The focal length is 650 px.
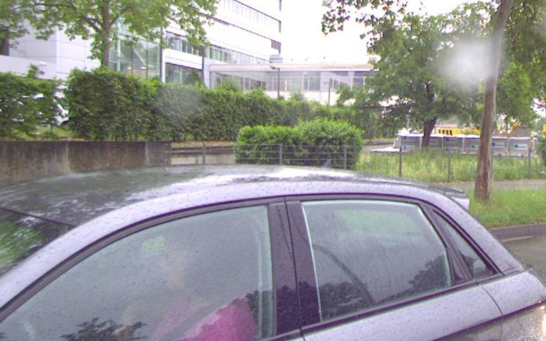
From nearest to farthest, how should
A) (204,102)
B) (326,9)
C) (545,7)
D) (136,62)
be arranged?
1. (326,9)
2. (545,7)
3. (204,102)
4. (136,62)

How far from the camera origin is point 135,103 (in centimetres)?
1947

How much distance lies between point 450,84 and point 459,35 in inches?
95.4

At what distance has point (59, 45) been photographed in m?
54.3

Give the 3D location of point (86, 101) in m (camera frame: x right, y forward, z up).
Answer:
(-4.90, 18.20, 1.82)

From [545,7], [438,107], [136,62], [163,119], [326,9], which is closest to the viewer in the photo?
[326,9]

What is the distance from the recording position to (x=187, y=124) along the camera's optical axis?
74.5ft

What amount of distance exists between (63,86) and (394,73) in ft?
61.1

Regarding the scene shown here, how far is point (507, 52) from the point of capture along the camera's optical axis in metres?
16.5

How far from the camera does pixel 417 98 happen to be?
32721mm

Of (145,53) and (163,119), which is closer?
(163,119)

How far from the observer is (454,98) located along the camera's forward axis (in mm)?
30881

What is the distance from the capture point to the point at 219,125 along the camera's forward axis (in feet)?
82.0

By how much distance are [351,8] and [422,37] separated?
18715 mm

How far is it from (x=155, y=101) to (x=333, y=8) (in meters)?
8.73

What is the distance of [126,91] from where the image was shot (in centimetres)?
1925

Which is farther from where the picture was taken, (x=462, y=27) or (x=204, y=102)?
(x=462, y=27)

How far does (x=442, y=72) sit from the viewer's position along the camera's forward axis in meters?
32.0

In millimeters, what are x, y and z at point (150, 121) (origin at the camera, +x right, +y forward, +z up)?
(-3731, 20964, 1490)

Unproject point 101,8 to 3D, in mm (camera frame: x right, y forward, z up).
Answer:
(-7851, 31378, 7292)

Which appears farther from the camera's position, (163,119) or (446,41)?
(446,41)

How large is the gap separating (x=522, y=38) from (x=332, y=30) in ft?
16.0

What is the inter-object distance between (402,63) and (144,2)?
1283 cm
